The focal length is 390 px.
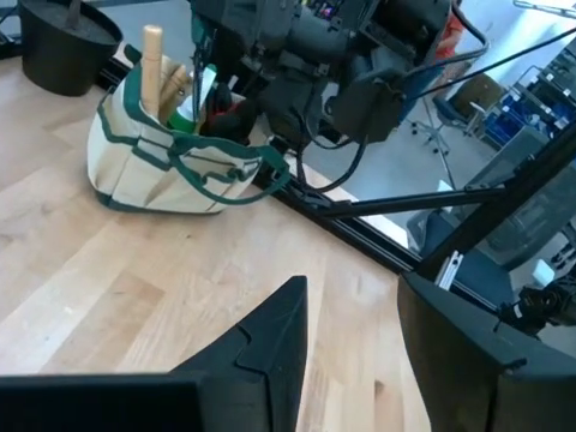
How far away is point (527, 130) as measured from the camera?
65.12 inches

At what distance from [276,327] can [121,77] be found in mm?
668

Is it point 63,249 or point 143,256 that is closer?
point 63,249

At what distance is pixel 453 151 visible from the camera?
15.764ft

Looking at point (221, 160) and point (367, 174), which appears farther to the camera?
point (367, 174)

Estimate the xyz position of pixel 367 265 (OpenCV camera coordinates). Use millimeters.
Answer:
(141, 88, 675)

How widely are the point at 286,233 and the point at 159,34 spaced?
0.339 m

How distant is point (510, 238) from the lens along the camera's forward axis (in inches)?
71.24

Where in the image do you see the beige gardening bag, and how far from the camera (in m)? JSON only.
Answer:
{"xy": [149, 162], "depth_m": 0.413}

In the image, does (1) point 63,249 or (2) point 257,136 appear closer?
(1) point 63,249

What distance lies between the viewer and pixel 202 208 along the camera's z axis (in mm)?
503

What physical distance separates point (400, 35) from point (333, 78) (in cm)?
7.8

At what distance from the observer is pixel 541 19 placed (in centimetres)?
428.4

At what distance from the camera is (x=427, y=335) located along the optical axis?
0.271 ft

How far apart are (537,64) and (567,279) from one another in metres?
5.301

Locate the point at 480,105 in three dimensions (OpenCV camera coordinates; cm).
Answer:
(262.6, -151.5, 512.1)

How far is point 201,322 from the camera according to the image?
416mm

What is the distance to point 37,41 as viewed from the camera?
500mm

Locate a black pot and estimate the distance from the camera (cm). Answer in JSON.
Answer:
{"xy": [64, 43], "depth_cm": 49.8}
